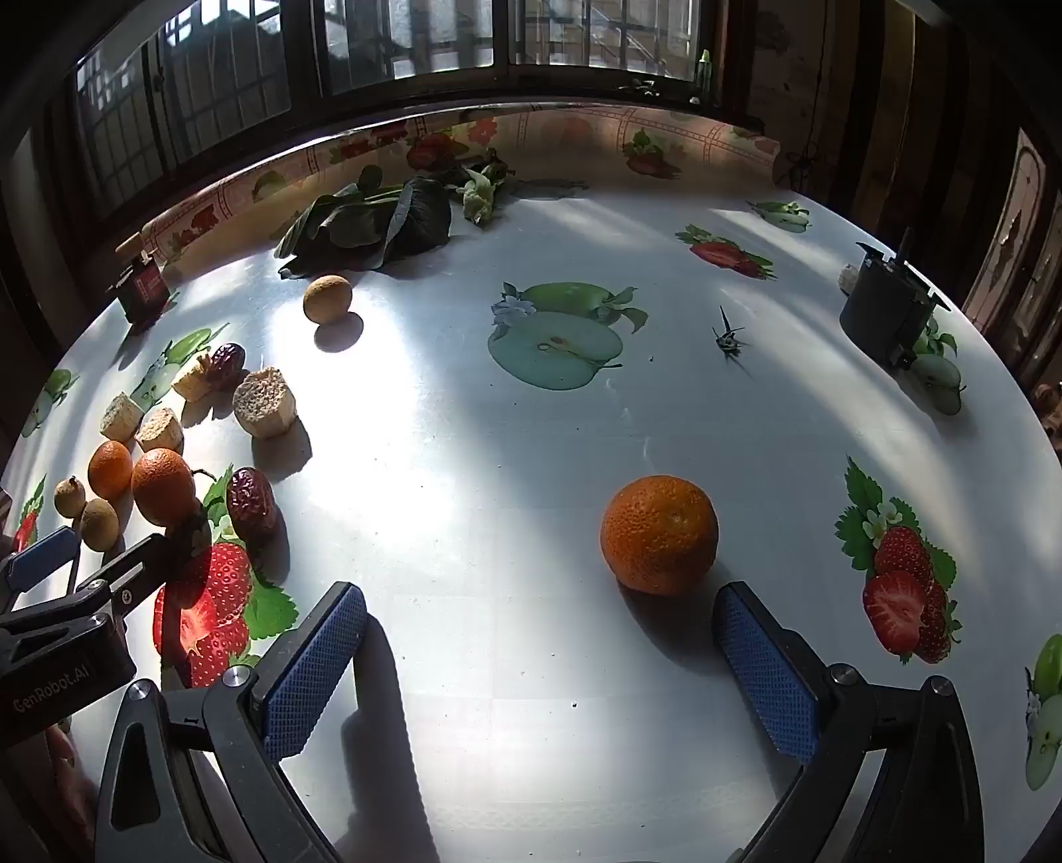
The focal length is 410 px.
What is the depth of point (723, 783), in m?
0.079
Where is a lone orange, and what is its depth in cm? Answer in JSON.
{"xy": [660, 534], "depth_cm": 9.8}
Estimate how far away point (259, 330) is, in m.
0.202
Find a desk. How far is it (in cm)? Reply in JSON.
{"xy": [531, 431], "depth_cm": 15.0}
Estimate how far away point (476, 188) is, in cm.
26.9
